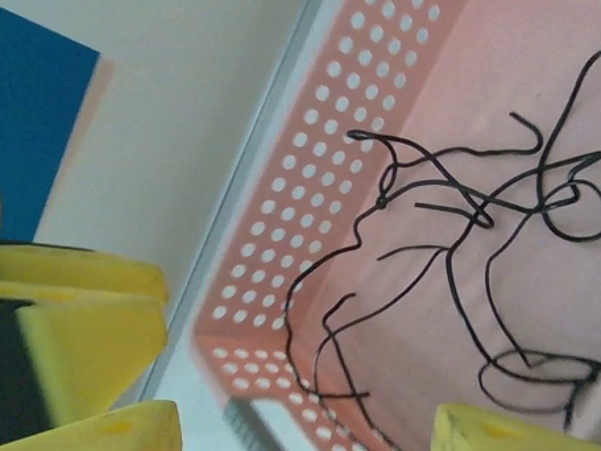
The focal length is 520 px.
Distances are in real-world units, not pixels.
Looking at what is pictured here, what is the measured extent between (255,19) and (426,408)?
417 mm

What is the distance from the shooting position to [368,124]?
32.2 cm

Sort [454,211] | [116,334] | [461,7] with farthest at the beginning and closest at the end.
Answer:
1. [461,7]
2. [454,211]
3. [116,334]

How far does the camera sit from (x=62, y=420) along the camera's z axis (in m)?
0.12

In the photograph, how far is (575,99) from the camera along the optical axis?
0.26 metres

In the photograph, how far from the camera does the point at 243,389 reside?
287 millimetres

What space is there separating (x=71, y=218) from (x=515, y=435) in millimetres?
499

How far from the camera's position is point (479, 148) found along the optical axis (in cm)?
29.2

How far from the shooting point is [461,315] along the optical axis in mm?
270

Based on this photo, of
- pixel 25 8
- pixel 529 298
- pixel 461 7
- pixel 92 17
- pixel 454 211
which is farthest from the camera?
pixel 92 17

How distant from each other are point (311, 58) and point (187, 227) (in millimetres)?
326

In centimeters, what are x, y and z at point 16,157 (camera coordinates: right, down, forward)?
(-25.2, -6.0, 45.7)

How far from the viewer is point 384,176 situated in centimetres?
32.1

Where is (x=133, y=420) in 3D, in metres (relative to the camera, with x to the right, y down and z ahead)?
(-0.026, 0.031, 0.080)

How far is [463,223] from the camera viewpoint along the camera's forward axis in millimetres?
287

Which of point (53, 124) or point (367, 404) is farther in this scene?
point (53, 124)

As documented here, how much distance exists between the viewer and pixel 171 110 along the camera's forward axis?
51.9cm

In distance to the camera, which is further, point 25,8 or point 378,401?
point 25,8

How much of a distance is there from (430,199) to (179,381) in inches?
11.70

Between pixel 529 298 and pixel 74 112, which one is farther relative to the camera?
pixel 74 112

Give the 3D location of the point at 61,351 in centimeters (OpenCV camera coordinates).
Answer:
(-5.5, 2.9, 11.7)

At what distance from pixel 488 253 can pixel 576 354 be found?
0.07 m

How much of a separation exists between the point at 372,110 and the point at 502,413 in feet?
0.61
